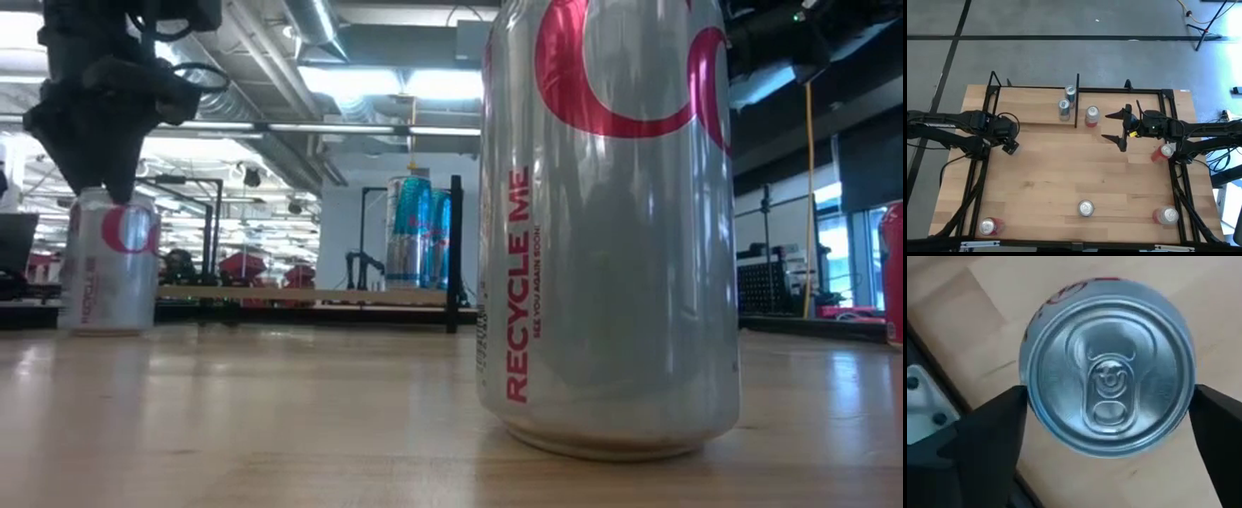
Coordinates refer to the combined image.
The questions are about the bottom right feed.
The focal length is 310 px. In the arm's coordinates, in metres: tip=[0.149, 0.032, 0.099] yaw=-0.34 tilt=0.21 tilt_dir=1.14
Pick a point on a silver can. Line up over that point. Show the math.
Silver can: at (1107, 368)
Where the gripper would land: (1103, 398)
Error right in the image: about -0.001 m
Error up in the image: about 0.014 m
Image right, in the arm's axes = (cos(yaw), sin(yaw)) = (cos(-0.34), sin(-0.34)) = (0.943, -0.333)
Image up, in the arm's axes = (-sin(yaw), cos(yaw)) = (0.333, 0.943)
Move = error right * image right + error up * image up = -0.001 * (0.943, -0.333) + 0.014 * (0.333, 0.943) = (0.004, 0.014) m
New position = tip + move = (0.149, 0.032) + (0.004, 0.014) = (0.153, 0.046) m
Length of the move = sqrt(0.004^2 + 0.014^2) = 0.015 m
Lined up already (within 0.02 m)? 0.015 < 0.02, so yes
